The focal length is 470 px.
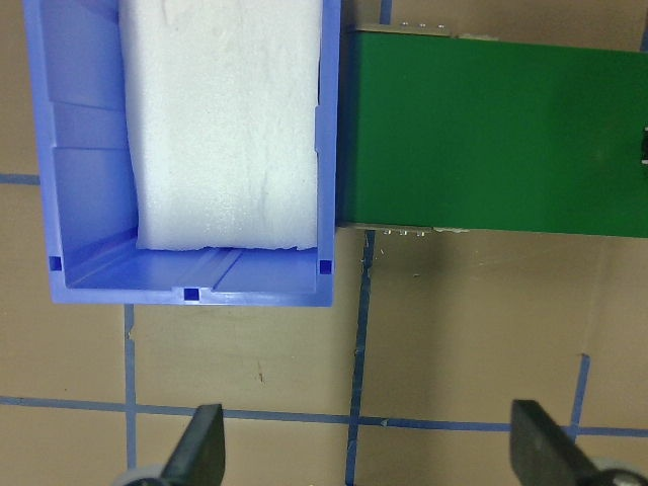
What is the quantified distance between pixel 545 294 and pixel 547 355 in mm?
69

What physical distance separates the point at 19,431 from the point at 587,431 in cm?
62.3

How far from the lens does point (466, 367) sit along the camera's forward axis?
1.634 feet

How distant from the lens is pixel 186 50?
401 mm

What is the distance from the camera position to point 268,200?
0.426 m

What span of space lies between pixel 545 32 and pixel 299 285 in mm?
327

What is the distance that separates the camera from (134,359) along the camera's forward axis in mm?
494

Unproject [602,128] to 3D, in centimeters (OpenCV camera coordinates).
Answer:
(22.4, -9.5, 38.0)

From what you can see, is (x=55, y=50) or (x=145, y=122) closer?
(x=55, y=50)

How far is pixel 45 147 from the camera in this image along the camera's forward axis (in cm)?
31.6

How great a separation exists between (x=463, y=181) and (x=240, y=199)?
0.639 feet

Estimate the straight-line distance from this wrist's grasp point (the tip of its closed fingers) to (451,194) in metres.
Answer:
0.264

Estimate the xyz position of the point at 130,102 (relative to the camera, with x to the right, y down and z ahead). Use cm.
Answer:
(-17.1, -12.4, 40.8)

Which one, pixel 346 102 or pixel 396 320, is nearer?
pixel 346 102

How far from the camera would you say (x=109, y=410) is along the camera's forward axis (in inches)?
19.92

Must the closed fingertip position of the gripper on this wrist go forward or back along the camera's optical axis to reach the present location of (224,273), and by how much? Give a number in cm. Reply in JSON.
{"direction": "forward", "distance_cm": 21.5}

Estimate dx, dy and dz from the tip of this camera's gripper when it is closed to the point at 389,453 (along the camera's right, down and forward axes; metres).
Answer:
(0.057, 0.172, 0.358)

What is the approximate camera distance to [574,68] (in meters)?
0.371

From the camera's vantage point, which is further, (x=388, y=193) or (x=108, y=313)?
(x=108, y=313)

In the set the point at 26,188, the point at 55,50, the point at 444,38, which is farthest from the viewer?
the point at 26,188

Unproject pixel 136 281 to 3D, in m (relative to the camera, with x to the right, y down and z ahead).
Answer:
(-0.143, 0.028, 0.354)

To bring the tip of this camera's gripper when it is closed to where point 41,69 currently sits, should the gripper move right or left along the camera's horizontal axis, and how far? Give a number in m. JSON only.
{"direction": "left", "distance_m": 0.199}

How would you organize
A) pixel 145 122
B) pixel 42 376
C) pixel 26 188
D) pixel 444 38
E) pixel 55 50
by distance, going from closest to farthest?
pixel 55 50
pixel 444 38
pixel 145 122
pixel 26 188
pixel 42 376

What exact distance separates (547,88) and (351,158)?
16.5 cm

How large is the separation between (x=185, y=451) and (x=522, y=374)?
1.517 ft

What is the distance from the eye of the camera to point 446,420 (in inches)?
20.10

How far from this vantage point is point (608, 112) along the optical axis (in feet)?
1.238
